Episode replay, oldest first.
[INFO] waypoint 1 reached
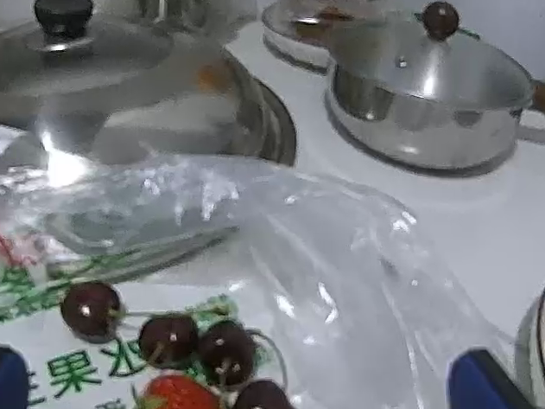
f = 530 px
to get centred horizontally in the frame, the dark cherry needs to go right.
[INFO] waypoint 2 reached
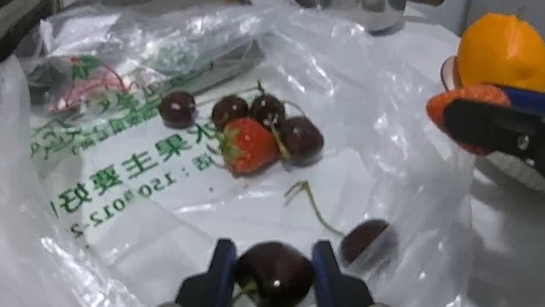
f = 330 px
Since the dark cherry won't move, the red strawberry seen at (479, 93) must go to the left in the image to meet it.
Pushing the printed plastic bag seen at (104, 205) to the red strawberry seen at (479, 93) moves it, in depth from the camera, closer
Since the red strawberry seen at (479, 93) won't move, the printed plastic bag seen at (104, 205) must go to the right in the image to meet it.
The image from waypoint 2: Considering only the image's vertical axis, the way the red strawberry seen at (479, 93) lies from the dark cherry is up.
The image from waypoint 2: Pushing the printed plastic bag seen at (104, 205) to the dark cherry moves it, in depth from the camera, closer
